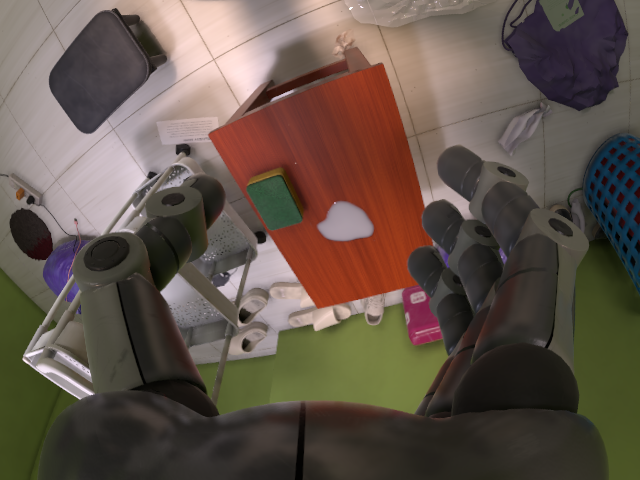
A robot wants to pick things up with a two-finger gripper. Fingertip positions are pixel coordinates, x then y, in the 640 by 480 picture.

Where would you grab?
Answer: [[245, 188], [296, 177]]

